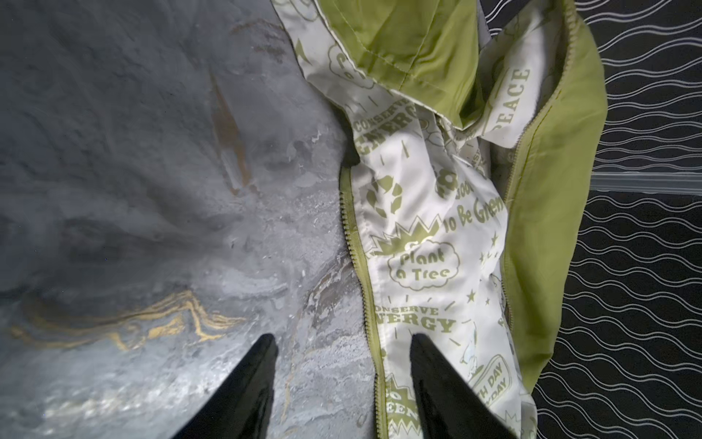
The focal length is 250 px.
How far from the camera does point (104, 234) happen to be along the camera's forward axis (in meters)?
0.091

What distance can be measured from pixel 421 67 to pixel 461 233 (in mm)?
107

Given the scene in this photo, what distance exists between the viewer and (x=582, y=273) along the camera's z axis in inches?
25.28

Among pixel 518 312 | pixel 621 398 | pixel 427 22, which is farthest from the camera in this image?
pixel 621 398

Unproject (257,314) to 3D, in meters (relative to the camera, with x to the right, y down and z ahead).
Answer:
(-0.049, 0.055, 0.136)

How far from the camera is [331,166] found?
0.162m

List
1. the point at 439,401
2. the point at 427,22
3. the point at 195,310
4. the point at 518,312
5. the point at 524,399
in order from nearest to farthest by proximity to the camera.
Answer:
1. the point at 439,401
2. the point at 195,310
3. the point at 427,22
4. the point at 524,399
5. the point at 518,312

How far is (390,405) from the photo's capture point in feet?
0.655

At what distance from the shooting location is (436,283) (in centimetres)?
17.1

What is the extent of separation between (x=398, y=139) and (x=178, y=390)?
162 mm

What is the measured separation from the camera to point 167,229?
0.104 metres

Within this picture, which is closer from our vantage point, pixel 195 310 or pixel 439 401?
pixel 439 401

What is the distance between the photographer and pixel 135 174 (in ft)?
0.312

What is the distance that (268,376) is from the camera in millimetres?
80

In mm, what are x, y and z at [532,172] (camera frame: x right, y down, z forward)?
(177, -32, 232)

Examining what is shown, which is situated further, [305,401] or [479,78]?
[479,78]

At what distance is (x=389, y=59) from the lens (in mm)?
156

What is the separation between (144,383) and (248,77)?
0.136 meters

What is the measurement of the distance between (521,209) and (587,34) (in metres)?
0.139

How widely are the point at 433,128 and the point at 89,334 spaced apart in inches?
7.92

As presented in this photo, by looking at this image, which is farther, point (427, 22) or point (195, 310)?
point (427, 22)

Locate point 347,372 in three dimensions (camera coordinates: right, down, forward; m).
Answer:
(0.001, 0.122, 0.195)

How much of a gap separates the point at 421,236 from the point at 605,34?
443 mm
